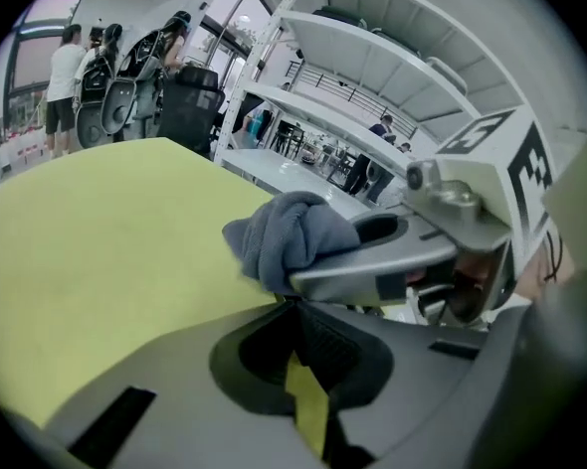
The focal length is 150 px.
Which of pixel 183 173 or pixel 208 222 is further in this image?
pixel 183 173

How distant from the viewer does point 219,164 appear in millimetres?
735

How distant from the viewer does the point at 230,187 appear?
0.811ft

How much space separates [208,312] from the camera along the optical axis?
0.10m

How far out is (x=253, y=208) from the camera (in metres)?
0.23

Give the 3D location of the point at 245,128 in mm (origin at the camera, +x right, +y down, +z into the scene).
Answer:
(-1702, -3760, 4490)

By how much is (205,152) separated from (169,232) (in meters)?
1.44

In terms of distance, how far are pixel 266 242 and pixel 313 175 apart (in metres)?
1.19

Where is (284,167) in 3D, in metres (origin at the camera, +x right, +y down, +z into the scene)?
(-0.063, -0.454, 0.956)

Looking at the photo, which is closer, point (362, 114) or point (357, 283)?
point (357, 283)

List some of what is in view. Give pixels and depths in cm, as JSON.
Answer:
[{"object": "cloth", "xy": [289, 236], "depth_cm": 8.2}]

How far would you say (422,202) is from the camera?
83 millimetres

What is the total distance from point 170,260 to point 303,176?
101.4 centimetres

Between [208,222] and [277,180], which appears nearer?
[208,222]

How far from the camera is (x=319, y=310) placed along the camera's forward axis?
0.09m

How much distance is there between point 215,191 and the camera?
0.22 meters

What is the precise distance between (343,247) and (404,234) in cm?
3.7

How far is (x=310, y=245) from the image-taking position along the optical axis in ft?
0.28
